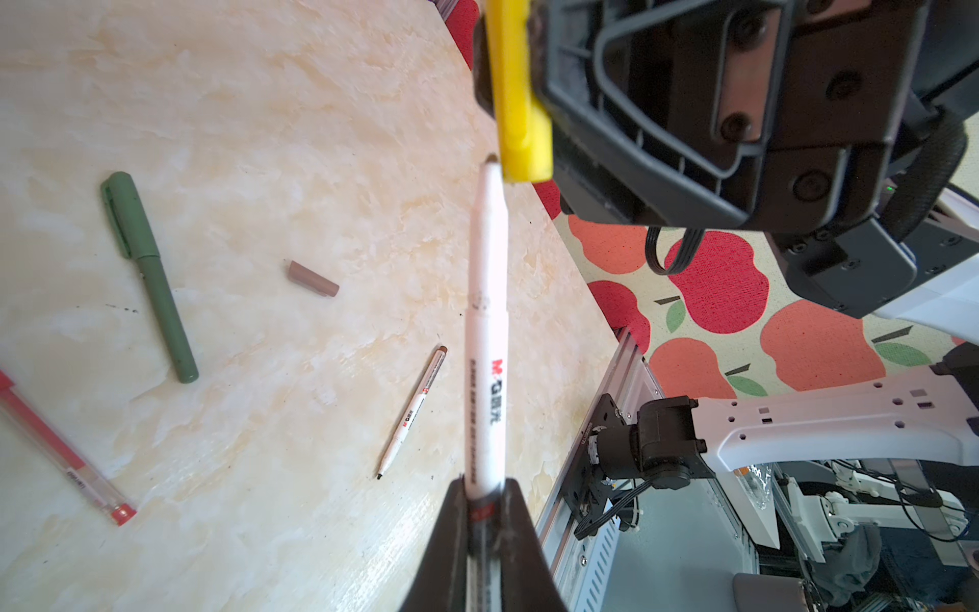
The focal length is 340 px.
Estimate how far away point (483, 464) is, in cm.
7.9
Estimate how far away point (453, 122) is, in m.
0.547
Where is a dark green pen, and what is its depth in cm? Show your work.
Position in the image: (127, 215)
Endpoints: (111, 175), (190, 382)
Size in the image = √((190 - 111)² + (382 - 175)²) = 222 px
Actual size ≈ 13.7 cm
Distance from the camera = focal length × actual size / size in the image = 340 × 13.7 / 222 = 21.0 cm
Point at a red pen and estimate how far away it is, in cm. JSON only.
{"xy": [86, 479], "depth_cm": 17.7}
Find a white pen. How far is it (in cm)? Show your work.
Position in the image: (413, 409)
Endpoints: (378, 479), (443, 345)
Size in the image = √((443 - 378)² + (479 - 345)²) = 149 px
Actual size ≈ 13.2 cm
Distance from the camera = focal length × actual size / size in the image = 340 × 13.2 / 149 = 30.1 cm
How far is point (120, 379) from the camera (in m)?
0.200
